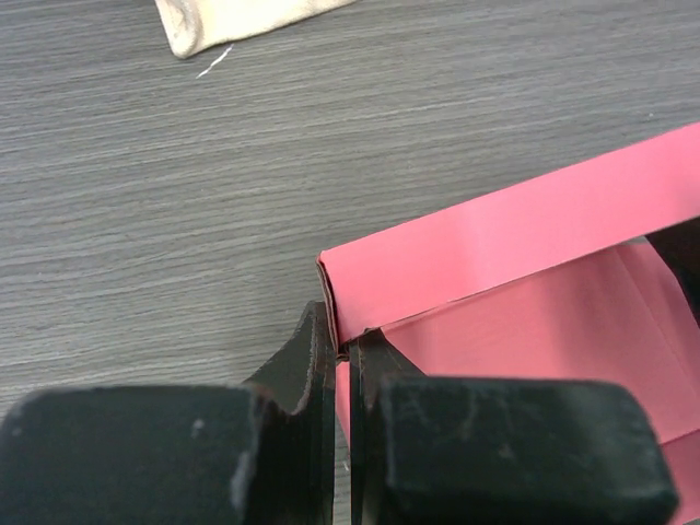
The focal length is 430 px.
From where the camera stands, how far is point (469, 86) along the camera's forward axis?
0.690 ft

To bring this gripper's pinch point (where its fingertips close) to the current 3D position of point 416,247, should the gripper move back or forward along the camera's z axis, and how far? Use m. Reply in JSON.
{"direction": "back", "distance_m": 0.044}

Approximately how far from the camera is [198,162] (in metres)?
0.205

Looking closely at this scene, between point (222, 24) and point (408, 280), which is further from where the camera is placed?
point (222, 24)

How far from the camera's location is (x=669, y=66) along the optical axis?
210 mm

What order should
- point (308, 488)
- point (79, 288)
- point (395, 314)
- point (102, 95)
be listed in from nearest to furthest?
1. point (308, 488)
2. point (395, 314)
3. point (79, 288)
4. point (102, 95)

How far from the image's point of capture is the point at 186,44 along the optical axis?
8.24 inches

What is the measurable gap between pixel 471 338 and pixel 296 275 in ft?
0.262

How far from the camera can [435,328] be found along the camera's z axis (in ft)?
0.594

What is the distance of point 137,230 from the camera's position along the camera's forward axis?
7.80 inches

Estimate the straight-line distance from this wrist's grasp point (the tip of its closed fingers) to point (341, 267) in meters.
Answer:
0.048

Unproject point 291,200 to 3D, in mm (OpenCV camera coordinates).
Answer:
(-28, -30, 199)

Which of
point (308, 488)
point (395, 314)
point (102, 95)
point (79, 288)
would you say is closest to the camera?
point (308, 488)

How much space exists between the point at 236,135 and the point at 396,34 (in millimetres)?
96

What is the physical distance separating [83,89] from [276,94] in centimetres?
9.9

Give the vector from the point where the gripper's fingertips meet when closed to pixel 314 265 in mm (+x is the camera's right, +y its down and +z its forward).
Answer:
(-13, -18, 43)

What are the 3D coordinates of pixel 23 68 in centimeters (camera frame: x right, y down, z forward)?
(-16.9, -10.1, 21.9)

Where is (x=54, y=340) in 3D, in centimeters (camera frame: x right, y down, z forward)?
(-13.1, 3.4, 18.8)

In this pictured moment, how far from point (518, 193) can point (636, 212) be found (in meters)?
0.029

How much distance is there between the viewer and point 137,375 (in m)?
0.183

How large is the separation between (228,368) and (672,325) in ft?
0.618

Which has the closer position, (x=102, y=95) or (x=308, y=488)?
(x=308, y=488)

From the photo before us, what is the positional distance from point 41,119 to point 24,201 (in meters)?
0.044

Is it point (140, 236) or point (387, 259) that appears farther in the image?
point (140, 236)

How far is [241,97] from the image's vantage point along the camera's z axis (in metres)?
0.212

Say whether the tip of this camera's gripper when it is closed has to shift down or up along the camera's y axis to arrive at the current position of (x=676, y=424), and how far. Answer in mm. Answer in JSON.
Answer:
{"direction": "down", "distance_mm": 46}

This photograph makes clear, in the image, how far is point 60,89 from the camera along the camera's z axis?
0.216 m
